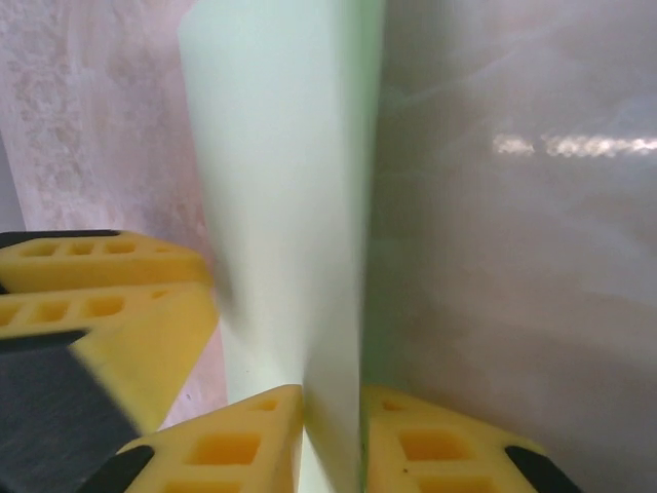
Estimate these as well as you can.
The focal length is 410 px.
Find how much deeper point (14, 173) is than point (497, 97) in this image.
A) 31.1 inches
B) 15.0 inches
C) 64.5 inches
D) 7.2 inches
B
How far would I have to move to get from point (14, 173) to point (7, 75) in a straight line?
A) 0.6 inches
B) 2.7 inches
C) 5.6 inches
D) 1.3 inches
C
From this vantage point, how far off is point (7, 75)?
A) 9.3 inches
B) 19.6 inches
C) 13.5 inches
C
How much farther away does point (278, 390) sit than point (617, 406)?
0.9 inches.
